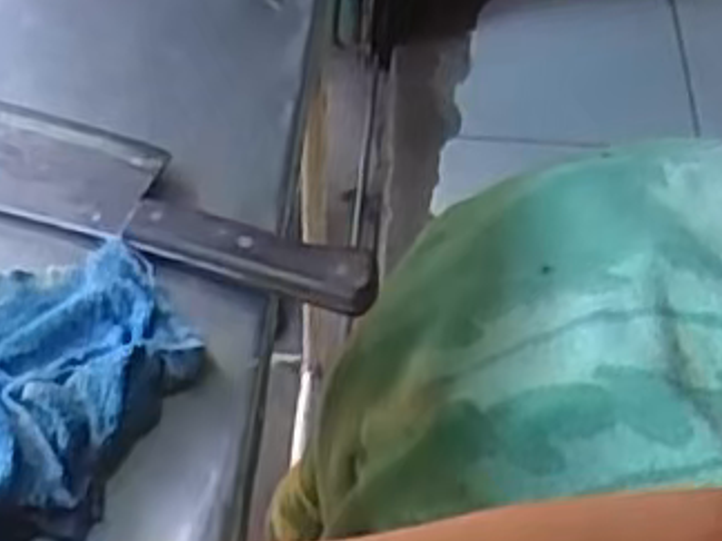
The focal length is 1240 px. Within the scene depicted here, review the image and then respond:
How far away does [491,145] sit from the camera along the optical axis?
5.938 feet

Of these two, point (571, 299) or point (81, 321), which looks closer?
point (81, 321)

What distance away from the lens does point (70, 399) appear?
1.901 ft

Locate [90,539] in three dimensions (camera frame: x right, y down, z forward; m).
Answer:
(-0.120, 0.119, 0.550)

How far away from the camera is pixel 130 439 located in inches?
22.84

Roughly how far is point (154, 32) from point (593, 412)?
373 millimetres

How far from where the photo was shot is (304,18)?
0.837 m

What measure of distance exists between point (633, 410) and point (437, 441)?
11.0 cm

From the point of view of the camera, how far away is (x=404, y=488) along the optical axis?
0.713 meters

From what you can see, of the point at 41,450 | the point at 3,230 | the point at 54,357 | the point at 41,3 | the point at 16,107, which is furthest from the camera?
the point at 41,3

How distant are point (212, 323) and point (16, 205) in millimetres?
142

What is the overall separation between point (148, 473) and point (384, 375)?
0.244m

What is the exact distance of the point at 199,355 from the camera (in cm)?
60.7

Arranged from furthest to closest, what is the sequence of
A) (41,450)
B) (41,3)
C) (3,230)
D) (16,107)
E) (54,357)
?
(41,3) > (16,107) > (3,230) > (54,357) > (41,450)

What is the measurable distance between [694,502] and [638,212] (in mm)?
444

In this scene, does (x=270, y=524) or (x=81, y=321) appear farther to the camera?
(x=270, y=524)

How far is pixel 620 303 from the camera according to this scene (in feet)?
2.473

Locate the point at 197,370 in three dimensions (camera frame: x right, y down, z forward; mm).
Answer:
(-80, 49, 604)

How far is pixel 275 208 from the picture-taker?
2.312ft

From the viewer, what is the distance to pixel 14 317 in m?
0.629

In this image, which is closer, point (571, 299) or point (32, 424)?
point (32, 424)

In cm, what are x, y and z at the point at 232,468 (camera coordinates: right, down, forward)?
(-5.9, 9.1, 57.2)

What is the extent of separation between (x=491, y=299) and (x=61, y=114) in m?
0.292
